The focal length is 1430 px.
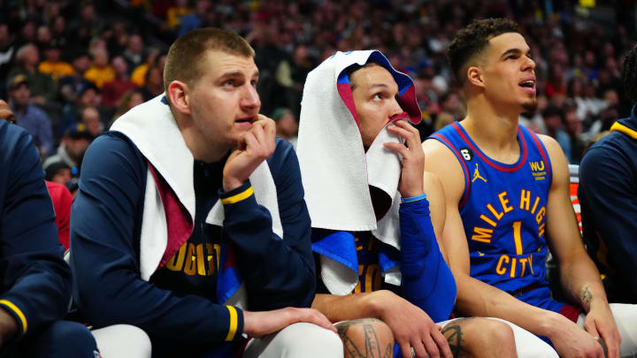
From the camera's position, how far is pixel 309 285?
4.95 meters

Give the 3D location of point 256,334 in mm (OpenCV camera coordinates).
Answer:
(-199, 496, 4551)

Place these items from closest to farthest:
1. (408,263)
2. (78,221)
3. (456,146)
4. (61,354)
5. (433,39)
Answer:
(61,354) < (78,221) < (408,263) < (456,146) < (433,39)

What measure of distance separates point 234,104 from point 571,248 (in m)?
2.44

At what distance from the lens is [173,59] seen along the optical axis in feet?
16.7

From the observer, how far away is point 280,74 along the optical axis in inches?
814

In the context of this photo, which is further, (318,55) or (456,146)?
(318,55)

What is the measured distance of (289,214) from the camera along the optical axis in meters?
5.14

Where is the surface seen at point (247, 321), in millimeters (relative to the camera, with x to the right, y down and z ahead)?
(-226, 452, 4539)

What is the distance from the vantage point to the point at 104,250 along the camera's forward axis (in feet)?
14.3

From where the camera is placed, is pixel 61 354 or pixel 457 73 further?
pixel 457 73

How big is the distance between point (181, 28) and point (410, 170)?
2051 centimetres

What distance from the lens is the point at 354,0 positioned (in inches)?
1287

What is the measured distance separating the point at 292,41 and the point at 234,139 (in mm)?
21109

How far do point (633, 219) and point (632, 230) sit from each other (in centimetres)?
5

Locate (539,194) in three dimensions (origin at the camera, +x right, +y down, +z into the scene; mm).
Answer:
(1034, 75, 6691)

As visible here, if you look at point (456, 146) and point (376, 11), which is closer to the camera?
point (456, 146)

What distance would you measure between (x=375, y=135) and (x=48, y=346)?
2460 millimetres

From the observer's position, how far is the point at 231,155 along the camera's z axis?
4844 millimetres

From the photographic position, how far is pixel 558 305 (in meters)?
6.56

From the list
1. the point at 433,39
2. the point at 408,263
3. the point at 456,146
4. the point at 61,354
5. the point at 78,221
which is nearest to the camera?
the point at 61,354

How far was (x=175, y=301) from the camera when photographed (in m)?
4.42

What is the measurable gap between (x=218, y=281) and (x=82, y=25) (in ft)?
58.3
